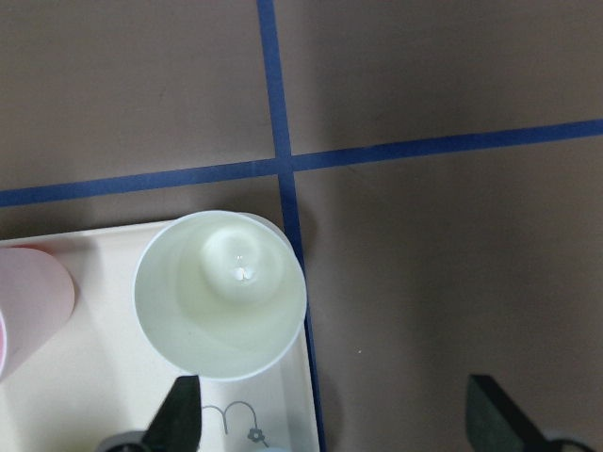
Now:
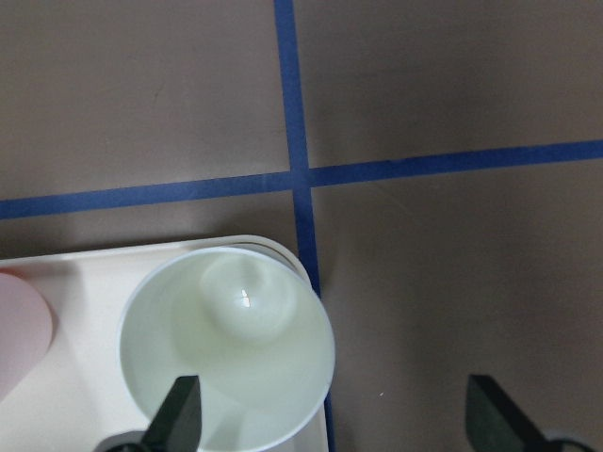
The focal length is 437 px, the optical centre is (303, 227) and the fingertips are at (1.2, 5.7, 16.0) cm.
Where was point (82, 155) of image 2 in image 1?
[98, 148]
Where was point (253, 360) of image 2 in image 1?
[246, 318]
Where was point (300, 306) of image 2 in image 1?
[283, 272]
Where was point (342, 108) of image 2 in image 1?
[320, 104]
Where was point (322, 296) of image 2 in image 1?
[305, 265]
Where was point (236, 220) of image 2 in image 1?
[230, 201]
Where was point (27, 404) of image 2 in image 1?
[53, 364]
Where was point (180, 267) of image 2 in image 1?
[182, 235]
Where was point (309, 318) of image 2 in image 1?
[292, 281]
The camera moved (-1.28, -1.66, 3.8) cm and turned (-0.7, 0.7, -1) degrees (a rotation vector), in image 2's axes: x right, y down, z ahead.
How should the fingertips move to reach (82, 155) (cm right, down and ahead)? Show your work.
Match in image 1: (98, 148)
Lens distortion: small
Without the rotation = (98, 148) rotated by (0.7, -0.7, 1) degrees = (92, 138)
Shift in y = 138 - 155 = -17 px
Pixels from centre = 138 - 227 = -89 px
Depth = (focal length × move down - pixels from centre × move ahead) / shift = (437 × (-1.66) - (-89) × 3.8) / (-17) = (-725.42 - (-338.2)) / (-17) = -387.22 / (-17) = 22.8 cm
Right of the camera = (x - centre x) × depth / focal length = (82 - 303) × 22.8 / 437 = -11.5 cm
Down from the camera = (y - centre y) × depth / focal length = (155 - 227) × 22.8 / 437 = -3.8 cm
From the fingertips = (right, down, depth) - fingertips = (-11.5, -3.8, 22.8) - (1.2, 5.7, 16.0) = (-12.7, -9.5, 6.8) cm
Would closing now pinch that exact spot? no
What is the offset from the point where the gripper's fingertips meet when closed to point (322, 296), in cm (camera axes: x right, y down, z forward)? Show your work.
Match in image 1: (305, 265)
Lens distortion: small
Without the rotation = (305, 265) rotated by (0.7, -0.7, 1) degrees = (299, 260)
Shift in y = 260 - 296 = -36 px
Pixels from centre = 260 - 227 = 33 px
Depth = (focal length × move down - pixels from centre × move ahead) / shift = (437 × (-1.66) - 33 × 3.8) / (-36) = (-725.42 - 125.4) / (-36) = -850.82 / (-36) = 23.6 cm
Right of the camera = (x - centre x) × depth / focal length = (322 - 303) × 23.6 / 437 = 1.0 cm
Down from the camera = (y - centre y) × depth / focal length = (296 - 227) × 23.6 / 437 = 3.7 cm
From the fingertips = (right, down, depth) - fingertips = (1.0, 3.7, 23.6) - (1.2, 5.7, 16.0) = (-0.2, -2.0, 7.6) cm
Would closing now pinch that exact spot? no
